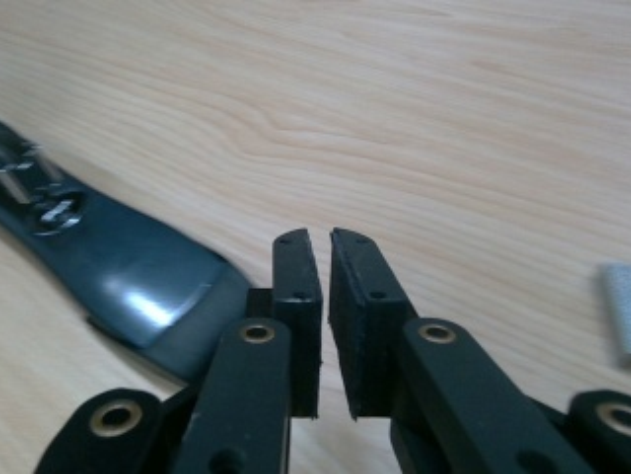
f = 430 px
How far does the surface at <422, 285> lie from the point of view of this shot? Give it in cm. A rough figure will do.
17 cm

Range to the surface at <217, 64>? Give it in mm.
285 mm

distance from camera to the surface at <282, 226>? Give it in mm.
191 mm

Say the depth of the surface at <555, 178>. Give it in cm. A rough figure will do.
20 cm

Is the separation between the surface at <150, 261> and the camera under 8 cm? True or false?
false

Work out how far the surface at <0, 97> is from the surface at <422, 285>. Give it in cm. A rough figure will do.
30 cm

